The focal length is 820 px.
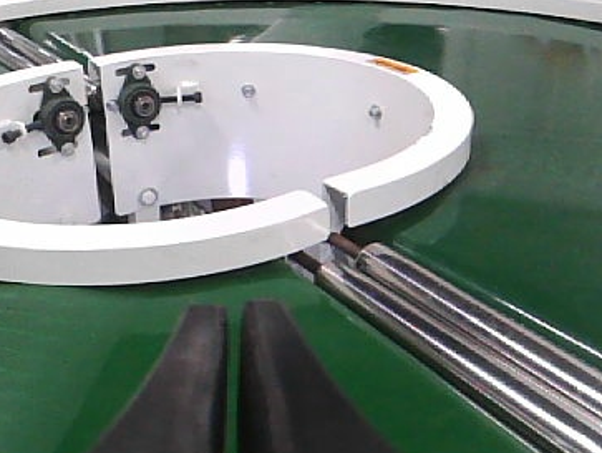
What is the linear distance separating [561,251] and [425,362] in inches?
7.49

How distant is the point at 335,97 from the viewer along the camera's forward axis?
1.078 m

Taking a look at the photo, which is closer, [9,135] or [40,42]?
[9,135]

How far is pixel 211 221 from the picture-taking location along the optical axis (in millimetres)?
639

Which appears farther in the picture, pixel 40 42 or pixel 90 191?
pixel 40 42

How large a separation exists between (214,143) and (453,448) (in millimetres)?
748

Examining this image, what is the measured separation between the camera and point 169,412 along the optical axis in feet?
0.288

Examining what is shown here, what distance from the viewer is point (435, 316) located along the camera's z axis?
1.961 ft

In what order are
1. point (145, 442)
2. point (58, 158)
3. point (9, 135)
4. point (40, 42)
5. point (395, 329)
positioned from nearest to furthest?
1. point (145, 442)
2. point (395, 329)
3. point (9, 135)
4. point (58, 158)
5. point (40, 42)

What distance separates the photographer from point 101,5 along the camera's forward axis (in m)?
1.544

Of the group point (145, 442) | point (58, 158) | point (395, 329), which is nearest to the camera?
point (145, 442)

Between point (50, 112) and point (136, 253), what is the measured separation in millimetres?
484

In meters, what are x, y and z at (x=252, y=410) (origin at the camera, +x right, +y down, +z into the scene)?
(-0.006, 0.022, 0.103)

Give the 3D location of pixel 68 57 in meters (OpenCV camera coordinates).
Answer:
(-0.368, -0.268, 1.268)

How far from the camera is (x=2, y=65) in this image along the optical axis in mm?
1210

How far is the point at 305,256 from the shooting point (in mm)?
670

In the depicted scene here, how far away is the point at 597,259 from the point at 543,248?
0.041 metres

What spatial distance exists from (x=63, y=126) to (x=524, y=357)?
0.687 metres

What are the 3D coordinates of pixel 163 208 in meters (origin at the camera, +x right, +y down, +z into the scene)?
(-0.202, -0.026, 1.199)

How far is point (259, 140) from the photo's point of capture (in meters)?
1.147

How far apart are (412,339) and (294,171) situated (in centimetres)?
59.6

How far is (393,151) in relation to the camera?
99.7 cm

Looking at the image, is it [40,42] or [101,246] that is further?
[40,42]
